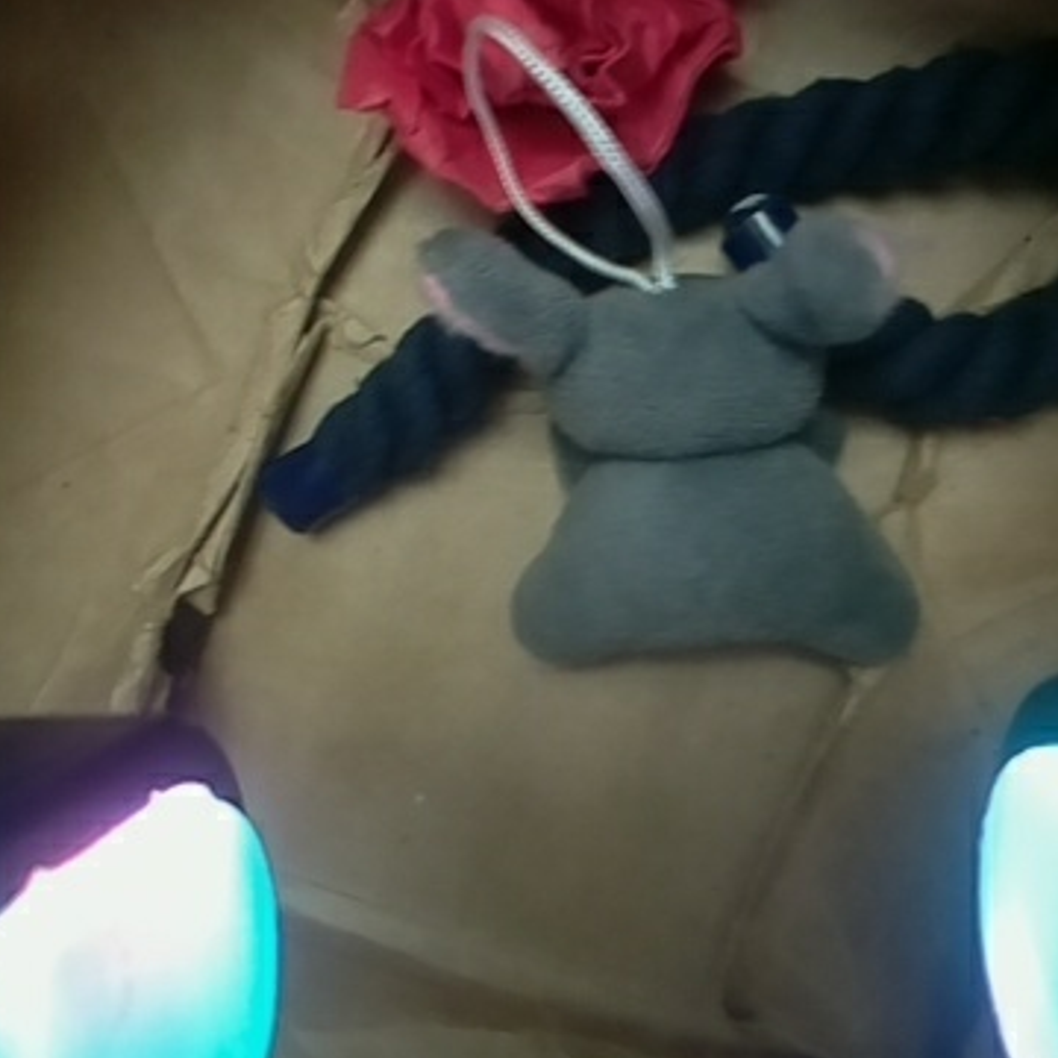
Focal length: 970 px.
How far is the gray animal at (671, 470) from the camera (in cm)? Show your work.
Actual size ~ 5.0 cm
Opposite edges: (665, 291), (677, 649)
Size in pixels = sqrt((677 - 665)**2 + (649 - 291)**2) = 358 px
Distance = focal length * actual size / size in pixels = 970 * 5.0 / 358 = 13.5 cm
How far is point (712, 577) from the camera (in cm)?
13.2
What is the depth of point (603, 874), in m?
0.163
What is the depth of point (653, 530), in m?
0.133
